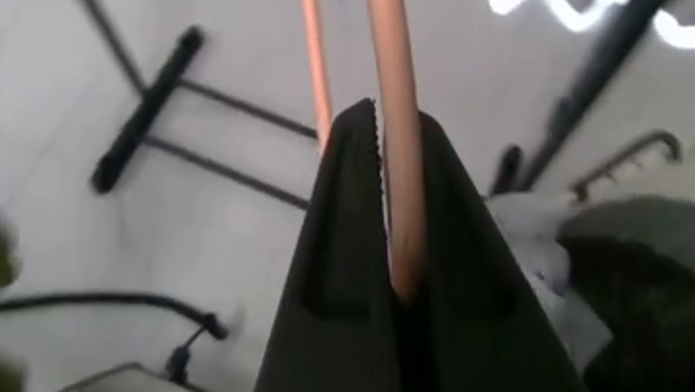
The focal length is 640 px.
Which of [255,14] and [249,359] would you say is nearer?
[249,359]

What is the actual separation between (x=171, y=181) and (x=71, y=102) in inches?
11.63

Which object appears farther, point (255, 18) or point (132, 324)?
point (255, 18)

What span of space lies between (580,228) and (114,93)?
95.4 centimetres

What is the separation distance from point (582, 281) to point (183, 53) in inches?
35.27

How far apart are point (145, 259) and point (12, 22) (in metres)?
0.661

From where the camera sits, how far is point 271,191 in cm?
123.8

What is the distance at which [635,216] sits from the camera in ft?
3.165

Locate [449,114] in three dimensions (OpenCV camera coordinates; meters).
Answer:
(0.205, -0.167, 1.282)

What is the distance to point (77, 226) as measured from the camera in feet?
4.024

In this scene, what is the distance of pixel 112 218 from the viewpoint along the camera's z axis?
1.229 m

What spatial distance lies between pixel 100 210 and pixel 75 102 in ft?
0.839

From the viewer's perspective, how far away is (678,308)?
106.0 centimetres

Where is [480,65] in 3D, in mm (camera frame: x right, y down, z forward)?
(280, -277, 1327)

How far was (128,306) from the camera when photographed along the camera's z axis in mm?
1175

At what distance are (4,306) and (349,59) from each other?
82.5 cm

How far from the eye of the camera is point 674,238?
986 millimetres

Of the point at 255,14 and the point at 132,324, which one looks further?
the point at 255,14

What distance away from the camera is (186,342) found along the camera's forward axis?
45.47 inches

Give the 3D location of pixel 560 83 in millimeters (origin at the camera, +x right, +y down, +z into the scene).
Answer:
(442, -235, 1308)

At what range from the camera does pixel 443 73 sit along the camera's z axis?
132.0 centimetres
